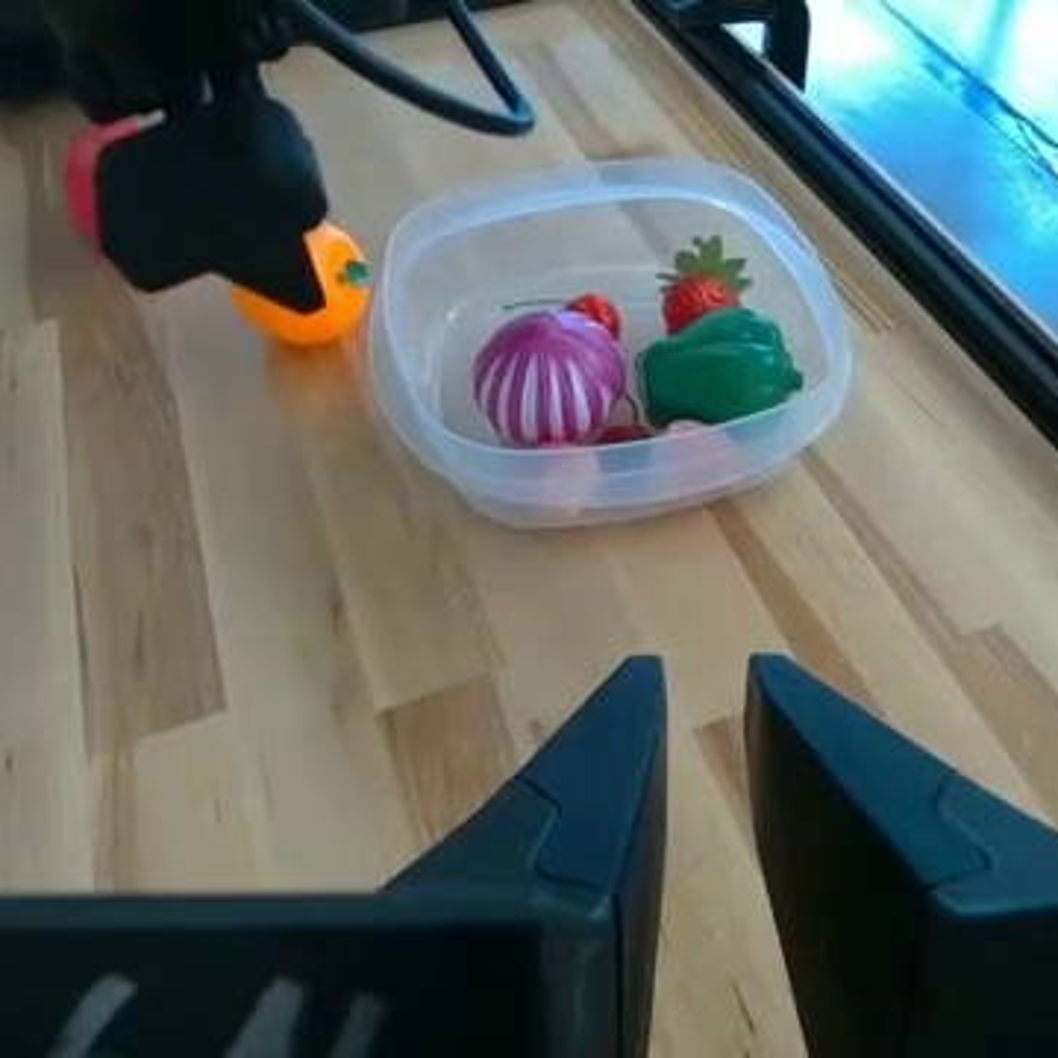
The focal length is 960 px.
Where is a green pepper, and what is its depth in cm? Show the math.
Pixel: (715, 371)
Endpoints: (641, 393), (784, 346)
Span in pixels = √((784 - 641)² + (393 - 346)²) = 151 px
True span ≈ 5.5 cm
Depth = focal length × true span / span in pixels = 960 × 5.5 / 151 = 35.0 cm
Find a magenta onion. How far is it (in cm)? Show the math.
Pixel: (553, 365)
Endpoints: (473, 382), (626, 372)
Span in pixels = √((626 - 473)² + (382 - 372)²) = 153 px
True span ≈ 5.6 cm
Depth = focal length × true span / span in pixels = 960 × 5.6 / 153 = 35.1 cm
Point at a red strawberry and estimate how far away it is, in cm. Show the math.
Pixel: (709, 280)
Endpoints: (664, 295), (742, 261)
Span in pixels = √((742 - 664)² + (295 - 261)²) = 85 px
True span ≈ 3.4 cm
Depth = focal length × true span / span in pixels = 960 × 3.4 / 85 = 38.4 cm
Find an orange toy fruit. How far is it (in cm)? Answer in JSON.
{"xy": [351, 277], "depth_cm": 39.8}
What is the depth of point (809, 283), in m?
0.373
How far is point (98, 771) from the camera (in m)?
0.293
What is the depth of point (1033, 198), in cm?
208.5
